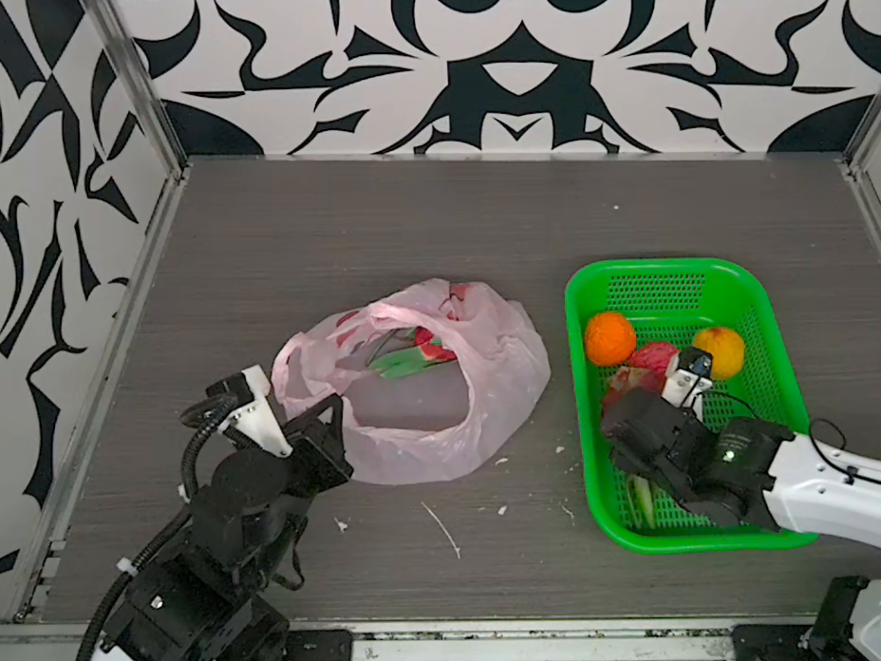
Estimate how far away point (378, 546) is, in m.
0.841
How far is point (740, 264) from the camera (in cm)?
98.0
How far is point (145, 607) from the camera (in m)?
0.550
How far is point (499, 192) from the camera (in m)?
1.242
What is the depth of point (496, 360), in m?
0.842
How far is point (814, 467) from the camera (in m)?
0.555
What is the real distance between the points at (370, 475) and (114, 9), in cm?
76.2
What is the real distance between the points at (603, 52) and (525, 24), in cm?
13.6
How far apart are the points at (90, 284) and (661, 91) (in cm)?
93.0
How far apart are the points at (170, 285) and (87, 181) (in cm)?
19.6
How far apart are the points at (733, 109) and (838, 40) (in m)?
0.188
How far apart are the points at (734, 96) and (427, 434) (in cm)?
78.4
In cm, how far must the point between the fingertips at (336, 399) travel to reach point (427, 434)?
10.5
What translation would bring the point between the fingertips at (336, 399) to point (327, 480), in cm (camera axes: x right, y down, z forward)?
0.9, 5.6, -8.8
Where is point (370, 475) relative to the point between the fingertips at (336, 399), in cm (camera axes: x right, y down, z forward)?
2.6, 10.4, 6.7
